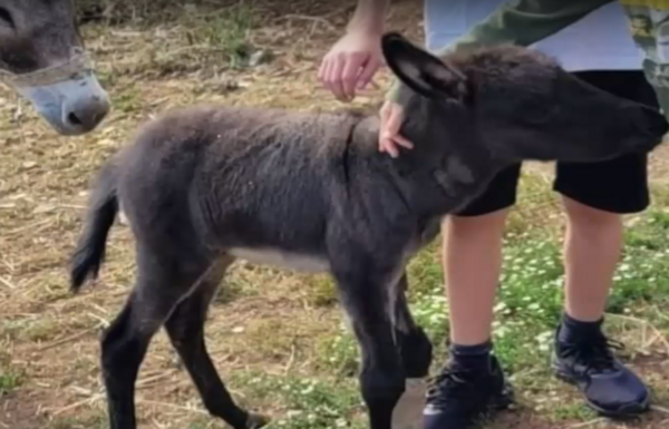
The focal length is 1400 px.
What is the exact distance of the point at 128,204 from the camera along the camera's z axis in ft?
9.60

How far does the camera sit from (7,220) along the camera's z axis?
4.77 metres

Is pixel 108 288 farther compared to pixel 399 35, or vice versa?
pixel 108 288

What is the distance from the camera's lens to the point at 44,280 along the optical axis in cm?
424

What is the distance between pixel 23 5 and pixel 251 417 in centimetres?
107

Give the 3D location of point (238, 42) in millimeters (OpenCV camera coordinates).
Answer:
(-448, -798, 6523)

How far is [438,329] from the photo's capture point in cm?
370

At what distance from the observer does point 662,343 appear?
144 inches

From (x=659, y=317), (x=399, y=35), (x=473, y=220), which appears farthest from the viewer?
(x=659, y=317)

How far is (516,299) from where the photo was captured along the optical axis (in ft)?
12.6

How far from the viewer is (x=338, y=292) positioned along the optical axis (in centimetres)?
283

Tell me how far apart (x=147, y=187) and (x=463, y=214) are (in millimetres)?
702

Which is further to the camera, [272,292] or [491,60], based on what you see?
[272,292]

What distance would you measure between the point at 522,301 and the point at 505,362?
0.34 metres

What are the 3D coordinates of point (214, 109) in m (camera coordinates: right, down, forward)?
(-0.25, -0.22, 2.96)

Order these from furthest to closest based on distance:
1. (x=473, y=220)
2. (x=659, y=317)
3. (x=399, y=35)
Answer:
(x=659, y=317), (x=473, y=220), (x=399, y=35)

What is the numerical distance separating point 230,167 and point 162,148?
151 mm

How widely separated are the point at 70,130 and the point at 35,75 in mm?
139

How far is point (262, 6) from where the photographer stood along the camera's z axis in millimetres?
7156

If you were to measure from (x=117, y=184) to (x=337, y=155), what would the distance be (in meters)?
0.50

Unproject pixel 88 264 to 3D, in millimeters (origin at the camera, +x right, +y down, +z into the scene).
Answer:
(-531, 108, 3029)

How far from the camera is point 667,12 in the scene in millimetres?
2459

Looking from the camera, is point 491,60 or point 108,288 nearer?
point 491,60
